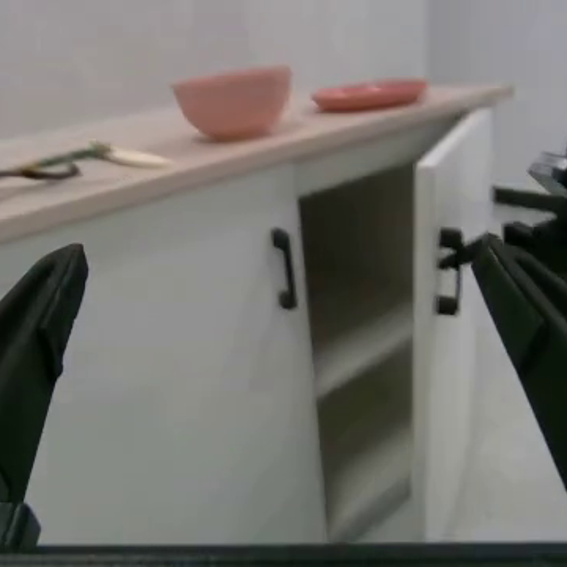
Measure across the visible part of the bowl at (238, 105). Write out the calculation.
Actual span ≈ 12.7 cm
Edges: (183, 114), (288, 97)
Apparent span = √((288 - 183)² + (114 - 97)²) = 106 px
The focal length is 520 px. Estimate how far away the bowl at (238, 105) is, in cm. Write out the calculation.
Depth = focal length · actual span / apparent span = 520 · 12.7 / 106 = 62.3 cm
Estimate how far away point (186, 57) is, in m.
1.119
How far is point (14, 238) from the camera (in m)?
0.446
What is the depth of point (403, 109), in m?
0.703
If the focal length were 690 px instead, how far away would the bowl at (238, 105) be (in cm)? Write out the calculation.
Depth = focal length · actual span / apparent span = 690 · 12.7 / 106 = 82.7 cm
